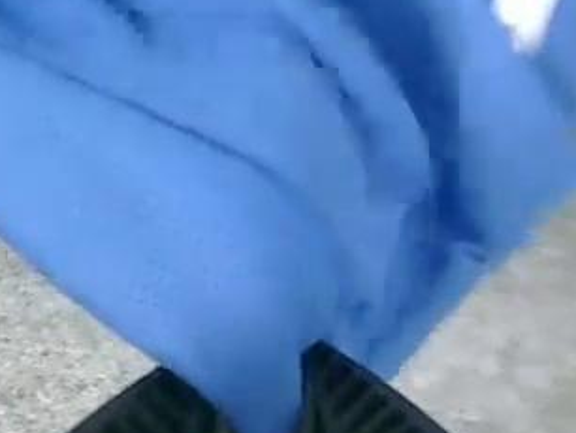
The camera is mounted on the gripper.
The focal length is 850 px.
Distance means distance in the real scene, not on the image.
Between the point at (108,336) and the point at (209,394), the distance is 9.8 cm.
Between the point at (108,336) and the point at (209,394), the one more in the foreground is the point at (209,394).
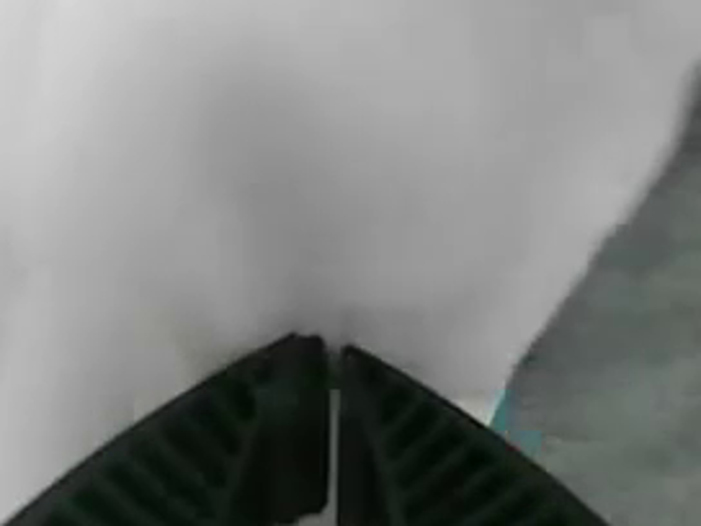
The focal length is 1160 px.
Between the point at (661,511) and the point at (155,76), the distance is 10.2 cm.
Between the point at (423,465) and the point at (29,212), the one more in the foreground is the point at (423,465).
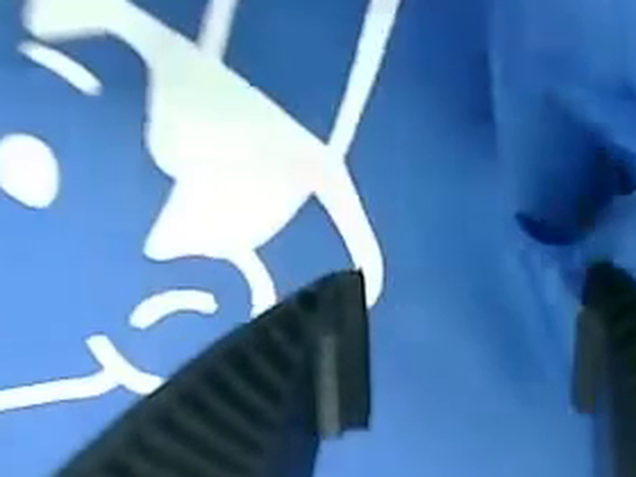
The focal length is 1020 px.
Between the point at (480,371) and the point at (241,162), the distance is 5.0 cm.
